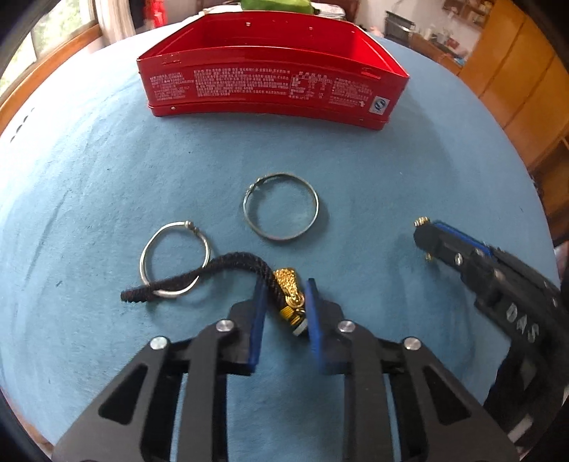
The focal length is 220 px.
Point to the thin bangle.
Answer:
(174, 259)

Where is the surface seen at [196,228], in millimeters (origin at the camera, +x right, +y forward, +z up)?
(-55, 127, 4)

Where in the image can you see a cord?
(205, 271)

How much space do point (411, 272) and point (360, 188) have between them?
73 mm

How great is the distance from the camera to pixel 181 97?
0.15 metres

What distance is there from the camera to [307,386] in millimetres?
102

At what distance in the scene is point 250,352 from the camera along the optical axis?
6.7 cm

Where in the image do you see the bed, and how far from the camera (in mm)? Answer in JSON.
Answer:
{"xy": [409, 178], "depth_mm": 171}

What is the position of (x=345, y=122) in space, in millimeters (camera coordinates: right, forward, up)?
(56, 181, 104)

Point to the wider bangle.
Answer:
(281, 208)

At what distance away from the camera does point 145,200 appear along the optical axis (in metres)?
0.13

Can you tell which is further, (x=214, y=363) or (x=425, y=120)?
(x=425, y=120)

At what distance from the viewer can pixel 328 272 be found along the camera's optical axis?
0.13 metres

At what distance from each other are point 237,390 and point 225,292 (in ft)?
0.19

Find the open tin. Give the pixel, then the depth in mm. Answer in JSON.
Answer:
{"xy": [272, 87], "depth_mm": 150}

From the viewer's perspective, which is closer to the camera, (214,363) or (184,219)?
(214,363)

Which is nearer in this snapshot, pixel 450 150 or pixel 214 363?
pixel 214 363

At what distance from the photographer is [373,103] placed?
0.16m

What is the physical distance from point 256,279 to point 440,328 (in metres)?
0.14

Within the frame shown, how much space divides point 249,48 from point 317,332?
0.18 m

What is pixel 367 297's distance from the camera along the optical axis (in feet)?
0.41

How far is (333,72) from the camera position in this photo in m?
0.13
